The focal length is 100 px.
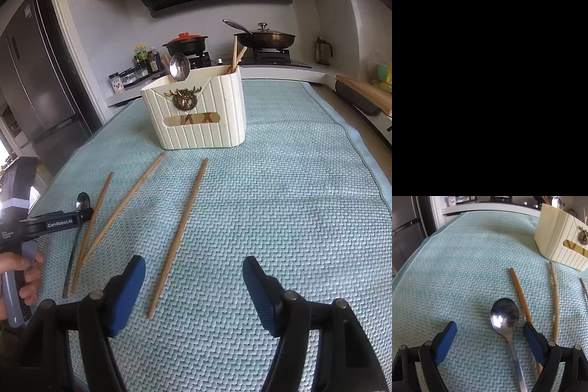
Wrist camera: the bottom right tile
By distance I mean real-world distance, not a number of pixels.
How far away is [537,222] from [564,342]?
57.0 centimetres

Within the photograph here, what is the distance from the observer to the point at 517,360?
0.093m

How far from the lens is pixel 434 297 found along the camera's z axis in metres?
0.140

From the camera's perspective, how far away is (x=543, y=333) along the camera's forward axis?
4.39 inches

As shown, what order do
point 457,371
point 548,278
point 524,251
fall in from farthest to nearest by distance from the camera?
point 524,251 > point 548,278 > point 457,371

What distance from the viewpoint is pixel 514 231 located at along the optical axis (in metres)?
0.280

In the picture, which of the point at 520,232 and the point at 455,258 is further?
the point at 520,232

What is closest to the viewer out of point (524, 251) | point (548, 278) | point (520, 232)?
point (548, 278)

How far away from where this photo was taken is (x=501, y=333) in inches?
4.27

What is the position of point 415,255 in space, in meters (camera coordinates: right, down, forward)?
(-0.207, -0.108, 0.208)

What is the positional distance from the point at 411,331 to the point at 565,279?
0.974 ft

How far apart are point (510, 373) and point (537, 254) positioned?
0.241 m

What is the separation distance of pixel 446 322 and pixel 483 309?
0.053m

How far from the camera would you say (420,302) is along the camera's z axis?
134 millimetres

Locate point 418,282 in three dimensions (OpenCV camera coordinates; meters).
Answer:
(-0.137, -0.023, 0.158)

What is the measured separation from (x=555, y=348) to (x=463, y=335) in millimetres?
101

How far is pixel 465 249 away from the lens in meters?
0.210

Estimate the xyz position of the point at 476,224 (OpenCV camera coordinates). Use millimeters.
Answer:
(-51, -266, 314)

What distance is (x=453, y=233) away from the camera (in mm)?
269

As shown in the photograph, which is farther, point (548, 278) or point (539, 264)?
point (539, 264)

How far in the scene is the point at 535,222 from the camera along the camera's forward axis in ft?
1.299

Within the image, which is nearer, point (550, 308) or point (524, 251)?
point (550, 308)

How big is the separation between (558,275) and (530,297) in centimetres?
9.9
